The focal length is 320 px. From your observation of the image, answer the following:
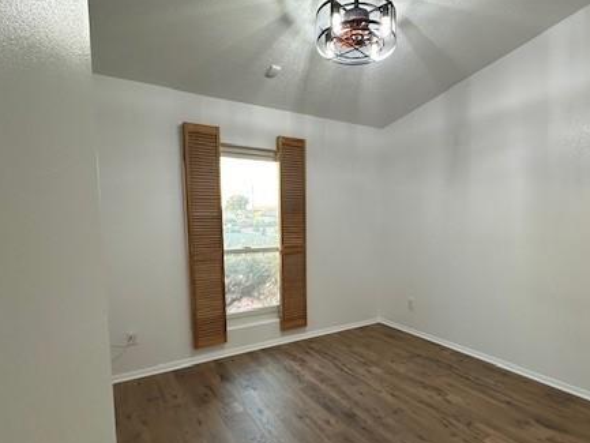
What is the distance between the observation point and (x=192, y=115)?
3.29 metres

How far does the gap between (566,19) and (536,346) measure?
2605 millimetres

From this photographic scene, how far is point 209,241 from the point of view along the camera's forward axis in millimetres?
3272

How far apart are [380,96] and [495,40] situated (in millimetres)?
1142

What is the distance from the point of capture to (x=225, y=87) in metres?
3.22

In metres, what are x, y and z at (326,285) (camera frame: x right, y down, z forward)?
(0.42, 0.81, 3.90)

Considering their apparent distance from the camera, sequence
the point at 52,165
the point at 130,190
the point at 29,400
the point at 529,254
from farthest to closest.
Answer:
the point at 130,190 → the point at 529,254 → the point at 52,165 → the point at 29,400

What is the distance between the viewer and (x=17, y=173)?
17.4 inches

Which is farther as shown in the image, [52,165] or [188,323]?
[188,323]

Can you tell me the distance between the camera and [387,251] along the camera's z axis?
13.5 feet

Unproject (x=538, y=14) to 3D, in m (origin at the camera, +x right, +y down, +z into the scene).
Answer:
(1.84, -1.53, 2.34)

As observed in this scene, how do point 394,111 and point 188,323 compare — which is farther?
point 394,111

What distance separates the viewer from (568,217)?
7.37 ft

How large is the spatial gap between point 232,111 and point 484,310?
3.16m

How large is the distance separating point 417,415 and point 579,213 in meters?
1.95

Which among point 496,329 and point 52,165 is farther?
point 496,329

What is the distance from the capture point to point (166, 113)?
10.5ft

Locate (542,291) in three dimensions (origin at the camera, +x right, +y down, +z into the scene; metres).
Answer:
(2.09, 0.59, 2.38)

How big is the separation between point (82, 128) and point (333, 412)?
7.46ft

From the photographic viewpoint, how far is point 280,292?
3634mm

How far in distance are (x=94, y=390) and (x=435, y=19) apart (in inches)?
115

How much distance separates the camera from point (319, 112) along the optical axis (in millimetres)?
3784

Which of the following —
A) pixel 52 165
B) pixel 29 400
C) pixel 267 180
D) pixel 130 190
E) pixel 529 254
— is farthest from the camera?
pixel 267 180
